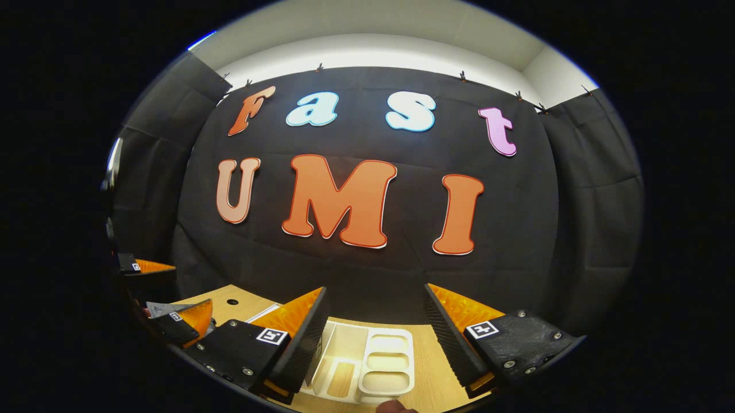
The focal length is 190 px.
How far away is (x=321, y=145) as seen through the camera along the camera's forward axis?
1.871 ft

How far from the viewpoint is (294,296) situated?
0.613 metres

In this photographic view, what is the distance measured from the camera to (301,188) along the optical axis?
0.566 meters

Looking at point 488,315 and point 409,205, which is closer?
point 488,315

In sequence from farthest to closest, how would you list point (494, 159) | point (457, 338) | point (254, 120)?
point (254, 120) → point (494, 159) → point (457, 338)

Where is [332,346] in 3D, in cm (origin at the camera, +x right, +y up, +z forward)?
(-9.0, -38.3, 33.3)

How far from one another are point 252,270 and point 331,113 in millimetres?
772

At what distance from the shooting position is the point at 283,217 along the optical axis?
57.9 centimetres

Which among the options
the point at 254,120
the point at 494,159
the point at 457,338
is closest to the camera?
the point at 457,338

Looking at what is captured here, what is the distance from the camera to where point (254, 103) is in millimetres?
625

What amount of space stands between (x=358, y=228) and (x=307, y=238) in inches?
6.93

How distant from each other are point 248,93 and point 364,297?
1.249 metres

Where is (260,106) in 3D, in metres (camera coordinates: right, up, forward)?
(-0.508, 0.562, 0.619)

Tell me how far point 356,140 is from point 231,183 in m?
0.556

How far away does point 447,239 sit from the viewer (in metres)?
0.547

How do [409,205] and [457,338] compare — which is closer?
[457,338]

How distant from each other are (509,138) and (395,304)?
86.2cm

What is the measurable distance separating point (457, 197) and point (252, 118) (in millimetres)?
938

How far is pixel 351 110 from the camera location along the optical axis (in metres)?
0.574

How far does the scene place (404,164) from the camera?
54.8 centimetres

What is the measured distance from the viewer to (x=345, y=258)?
1.873 ft

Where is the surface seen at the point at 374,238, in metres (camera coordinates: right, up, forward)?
(0.017, -0.094, 0.557)

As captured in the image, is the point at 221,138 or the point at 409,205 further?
the point at 221,138
